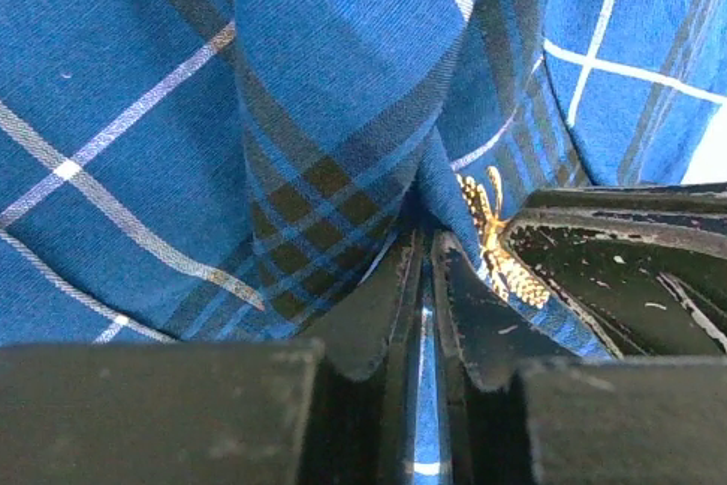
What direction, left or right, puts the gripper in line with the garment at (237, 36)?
left
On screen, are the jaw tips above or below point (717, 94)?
below
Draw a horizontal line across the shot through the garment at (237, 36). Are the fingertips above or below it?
below
